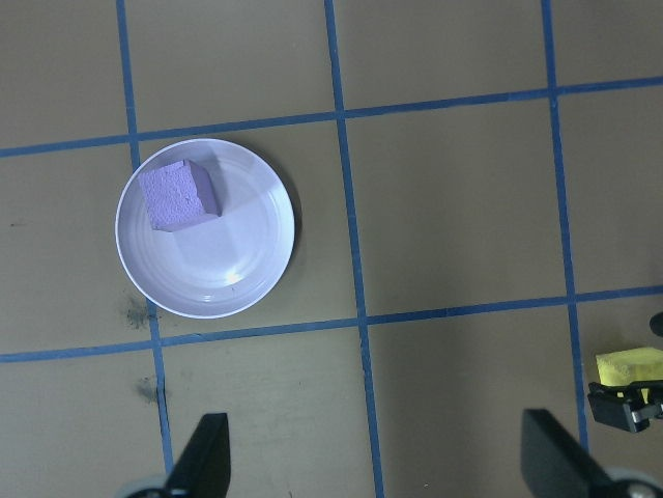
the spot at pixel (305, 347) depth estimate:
551mm
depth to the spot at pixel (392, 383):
550mm
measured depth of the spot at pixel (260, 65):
546mm
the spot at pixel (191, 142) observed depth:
522mm
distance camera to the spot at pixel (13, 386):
557mm
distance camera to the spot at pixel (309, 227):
549mm
